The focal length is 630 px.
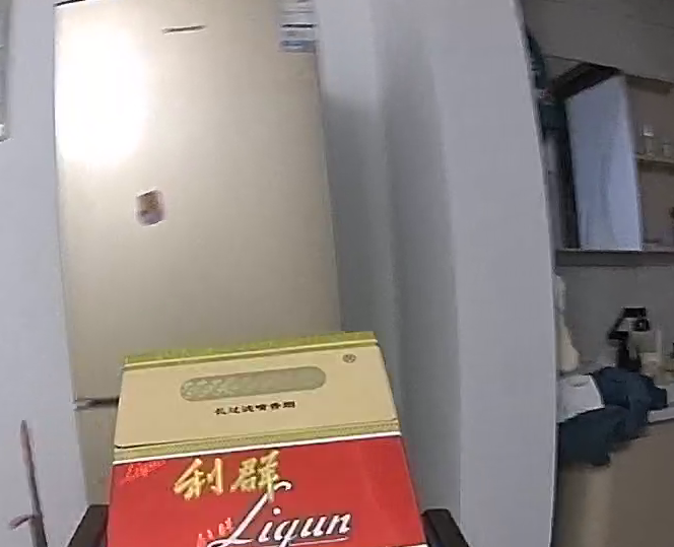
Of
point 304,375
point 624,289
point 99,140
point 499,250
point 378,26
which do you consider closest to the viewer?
point 304,375

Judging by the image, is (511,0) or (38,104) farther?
(38,104)

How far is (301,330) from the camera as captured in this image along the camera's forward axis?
116.2cm

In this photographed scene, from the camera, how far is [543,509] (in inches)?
51.95

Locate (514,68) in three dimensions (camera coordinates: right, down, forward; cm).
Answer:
(41.7, -48.2, 136.3)

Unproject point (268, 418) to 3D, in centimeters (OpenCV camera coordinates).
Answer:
(-1.3, 2.8, 11.6)

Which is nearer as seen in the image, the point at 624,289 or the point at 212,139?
the point at 212,139

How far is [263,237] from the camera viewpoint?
3.799 feet

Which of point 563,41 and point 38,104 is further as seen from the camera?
point 563,41

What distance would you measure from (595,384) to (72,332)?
1152 mm

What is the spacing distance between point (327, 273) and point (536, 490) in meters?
0.70

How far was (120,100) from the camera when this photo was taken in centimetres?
112.3

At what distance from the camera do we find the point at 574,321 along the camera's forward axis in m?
1.81

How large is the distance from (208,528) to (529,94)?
4.693 ft

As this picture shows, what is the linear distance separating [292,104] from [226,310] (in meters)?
0.42

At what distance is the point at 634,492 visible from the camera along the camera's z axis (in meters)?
1.33

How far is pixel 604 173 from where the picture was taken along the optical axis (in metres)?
2.00

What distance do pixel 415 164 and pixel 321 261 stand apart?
47.3 centimetres

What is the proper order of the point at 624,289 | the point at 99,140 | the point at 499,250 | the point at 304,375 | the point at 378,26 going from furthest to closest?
the point at 624,289, the point at 378,26, the point at 499,250, the point at 99,140, the point at 304,375

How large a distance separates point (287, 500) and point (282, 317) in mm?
1059

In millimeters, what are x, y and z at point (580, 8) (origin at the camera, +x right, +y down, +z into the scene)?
(842, -919, 1888)

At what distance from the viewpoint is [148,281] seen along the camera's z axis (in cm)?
111.4

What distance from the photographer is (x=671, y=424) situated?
1349 mm
